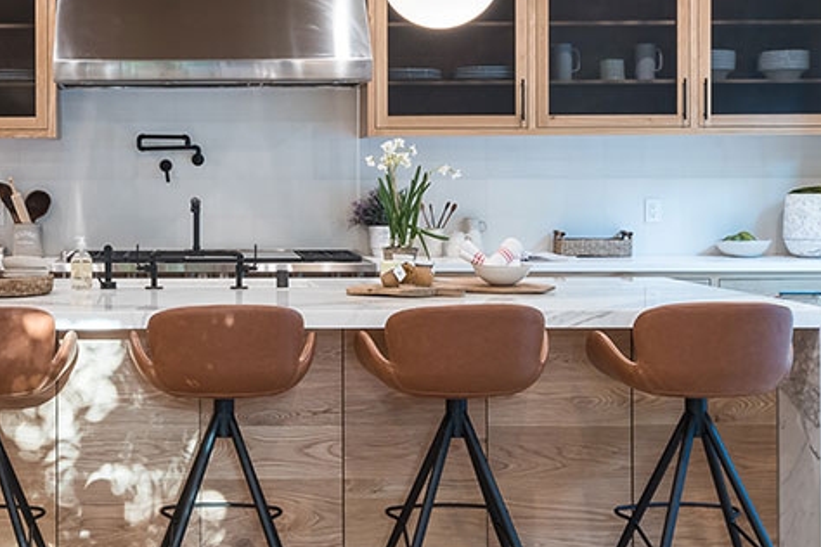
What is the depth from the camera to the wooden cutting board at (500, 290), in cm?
342.3
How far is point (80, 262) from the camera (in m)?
3.553
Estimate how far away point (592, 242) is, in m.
5.219
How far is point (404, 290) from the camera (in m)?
3.320
